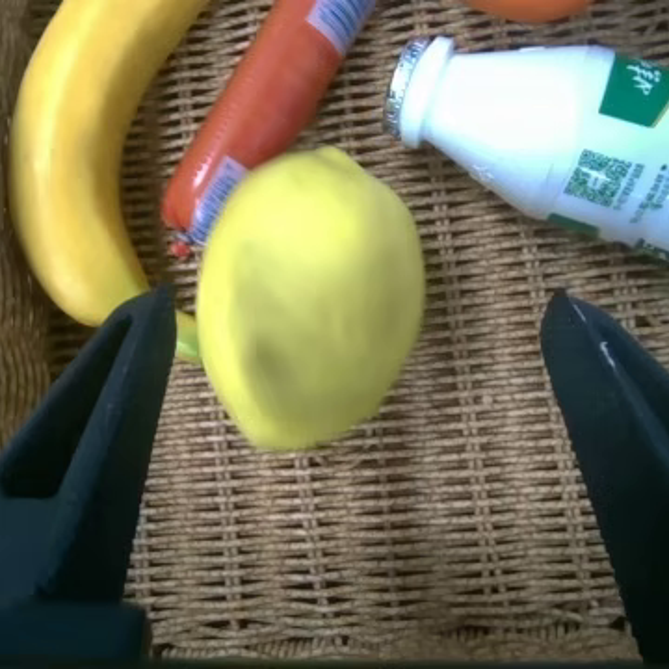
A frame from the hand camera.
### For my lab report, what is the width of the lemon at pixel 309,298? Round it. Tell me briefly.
It measures about 6 cm.

